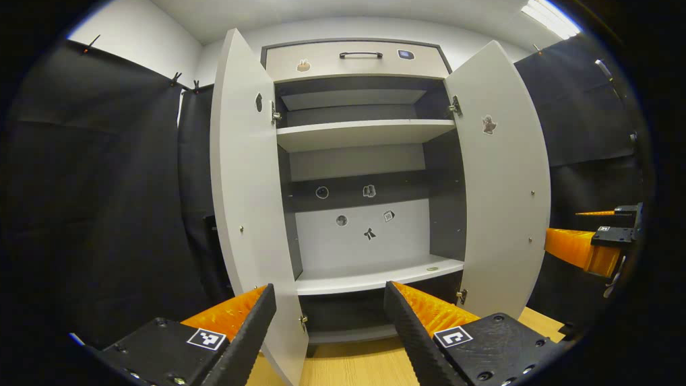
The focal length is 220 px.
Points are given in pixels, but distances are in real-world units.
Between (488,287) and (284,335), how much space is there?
44.9 centimetres

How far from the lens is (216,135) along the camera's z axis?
0.206 metres

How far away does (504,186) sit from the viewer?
0.326 m

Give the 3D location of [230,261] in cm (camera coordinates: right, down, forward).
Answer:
(-12.8, 8.9, 21.2)

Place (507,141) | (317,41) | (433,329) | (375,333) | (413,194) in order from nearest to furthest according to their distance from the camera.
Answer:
(433,329), (507,141), (317,41), (375,333), (413,194)

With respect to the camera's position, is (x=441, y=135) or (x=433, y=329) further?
(x=441, y=135)

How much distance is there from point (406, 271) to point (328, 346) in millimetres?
407

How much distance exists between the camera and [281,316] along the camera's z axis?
1.092 feet

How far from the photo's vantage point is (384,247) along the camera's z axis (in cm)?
73.2

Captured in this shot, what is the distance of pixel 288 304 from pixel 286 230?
7.66 inches

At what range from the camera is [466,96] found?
380 millimetres

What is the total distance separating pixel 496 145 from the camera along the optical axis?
32.9 cm

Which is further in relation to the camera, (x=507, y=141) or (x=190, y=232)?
(x=190, y=232)

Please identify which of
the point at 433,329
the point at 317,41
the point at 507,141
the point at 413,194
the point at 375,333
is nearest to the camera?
the point at 433,329

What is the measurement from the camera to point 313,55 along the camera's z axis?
0.417m

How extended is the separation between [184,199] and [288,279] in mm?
723

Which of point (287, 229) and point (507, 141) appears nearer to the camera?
point (507, 141)

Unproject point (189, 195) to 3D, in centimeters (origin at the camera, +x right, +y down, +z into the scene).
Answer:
(-68.7, 1.0, 79.3)

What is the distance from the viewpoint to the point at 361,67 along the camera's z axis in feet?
1.403

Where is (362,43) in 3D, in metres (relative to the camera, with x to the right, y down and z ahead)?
(0.055, -0.436, 0.427)

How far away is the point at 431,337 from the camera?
0.234 feet

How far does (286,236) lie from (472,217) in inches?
17.45

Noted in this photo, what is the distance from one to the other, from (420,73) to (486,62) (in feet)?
0.637
